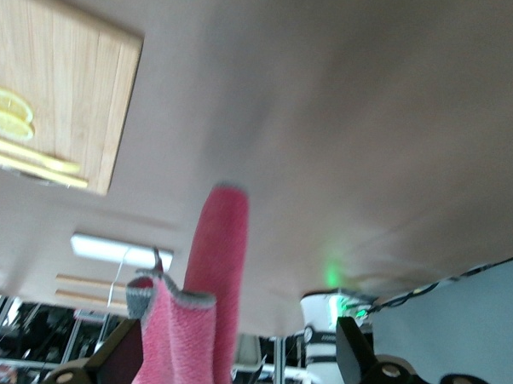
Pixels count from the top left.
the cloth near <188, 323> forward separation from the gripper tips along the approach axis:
2.5 centimeters
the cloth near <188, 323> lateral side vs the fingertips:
left
